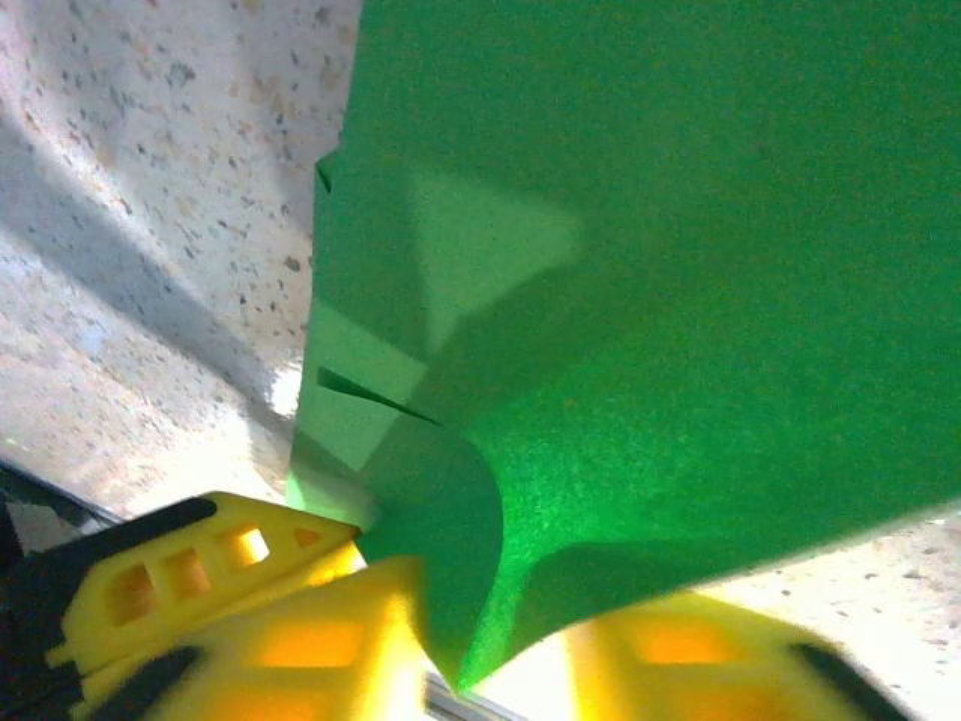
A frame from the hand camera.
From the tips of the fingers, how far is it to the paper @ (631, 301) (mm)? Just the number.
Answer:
49
